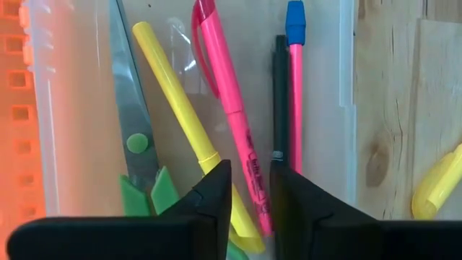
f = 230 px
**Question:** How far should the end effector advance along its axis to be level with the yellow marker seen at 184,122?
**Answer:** 0.02 m

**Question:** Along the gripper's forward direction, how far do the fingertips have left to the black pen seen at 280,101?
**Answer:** 0.03 m

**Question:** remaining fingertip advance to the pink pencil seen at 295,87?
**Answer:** 0.04 m

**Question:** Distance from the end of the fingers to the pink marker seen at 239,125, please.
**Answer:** 0.03 m

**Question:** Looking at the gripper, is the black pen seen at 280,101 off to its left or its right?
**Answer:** right

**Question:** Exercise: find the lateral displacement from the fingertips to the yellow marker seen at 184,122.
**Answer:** 0.03 m to the left

